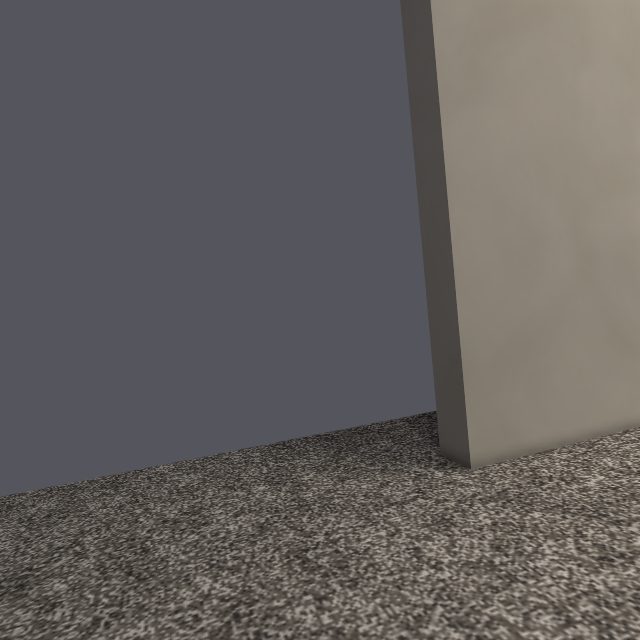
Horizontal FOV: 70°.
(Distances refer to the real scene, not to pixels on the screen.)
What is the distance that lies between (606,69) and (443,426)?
1.010m

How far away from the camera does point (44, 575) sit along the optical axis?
2.517 ft

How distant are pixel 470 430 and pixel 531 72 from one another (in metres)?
0.865

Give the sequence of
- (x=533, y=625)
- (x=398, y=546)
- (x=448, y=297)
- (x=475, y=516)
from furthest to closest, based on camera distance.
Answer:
(x=448, y=297)
(x=475, y=516)
(x=398, y=546)
(x=533, y=625)

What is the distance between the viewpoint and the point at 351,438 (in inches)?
53.81

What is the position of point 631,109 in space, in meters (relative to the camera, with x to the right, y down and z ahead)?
(0.826, -0.558, 1.213)

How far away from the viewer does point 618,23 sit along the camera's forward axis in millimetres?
1198

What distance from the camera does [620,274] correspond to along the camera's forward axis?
120.0 cm

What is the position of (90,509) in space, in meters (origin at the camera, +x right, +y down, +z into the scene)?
(-0.514, 0.424, 1.025)

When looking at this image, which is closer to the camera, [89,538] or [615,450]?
[89,538]

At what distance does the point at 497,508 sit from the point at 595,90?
1.059 m

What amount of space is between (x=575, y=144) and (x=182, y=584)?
4.200 feet

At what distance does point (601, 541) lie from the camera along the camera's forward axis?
0.709 metres

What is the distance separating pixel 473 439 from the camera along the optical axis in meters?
1.045

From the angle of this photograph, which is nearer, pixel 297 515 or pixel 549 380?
pixel 297 515

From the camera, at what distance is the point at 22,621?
65.0 cm

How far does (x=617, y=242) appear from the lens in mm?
1196

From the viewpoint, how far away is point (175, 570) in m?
0.744

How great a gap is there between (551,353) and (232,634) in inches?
36.34

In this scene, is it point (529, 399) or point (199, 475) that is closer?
point (529, 399)

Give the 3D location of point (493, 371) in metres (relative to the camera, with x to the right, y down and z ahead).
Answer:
(0.403, 0.120, 1.063)

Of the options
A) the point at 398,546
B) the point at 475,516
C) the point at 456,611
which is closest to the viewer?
the point at 456,611

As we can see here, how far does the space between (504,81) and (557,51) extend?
0.627ft
